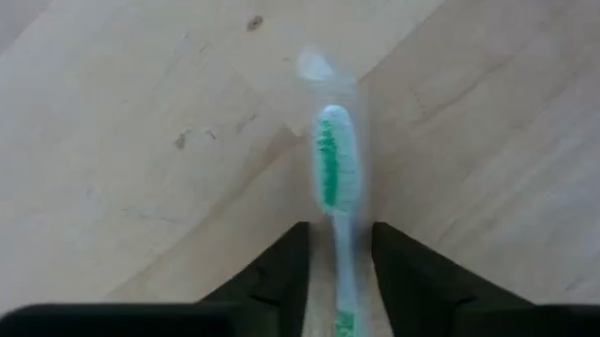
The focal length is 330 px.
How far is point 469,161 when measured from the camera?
0.104 meters

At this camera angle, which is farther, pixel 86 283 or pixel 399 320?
pixel 86 283

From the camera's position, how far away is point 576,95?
10.0 centimetres

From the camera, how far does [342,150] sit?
0.353ft

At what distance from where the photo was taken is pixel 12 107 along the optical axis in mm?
119

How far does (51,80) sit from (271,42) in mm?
79

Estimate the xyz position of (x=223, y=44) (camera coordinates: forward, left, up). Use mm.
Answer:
(111, 25, 41)

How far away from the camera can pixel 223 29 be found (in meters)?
0.111

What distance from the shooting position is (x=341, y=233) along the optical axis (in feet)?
0.357

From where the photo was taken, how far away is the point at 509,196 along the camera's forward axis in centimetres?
10.4

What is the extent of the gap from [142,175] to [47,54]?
0.054 metres

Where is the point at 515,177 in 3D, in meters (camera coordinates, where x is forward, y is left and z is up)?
(0.103, -0.069, -0.003)

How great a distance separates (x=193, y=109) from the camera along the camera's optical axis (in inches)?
4.44

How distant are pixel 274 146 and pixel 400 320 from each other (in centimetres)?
6.4

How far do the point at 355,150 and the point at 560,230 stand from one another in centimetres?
7.1

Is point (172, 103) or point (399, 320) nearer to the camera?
point (399, 320)
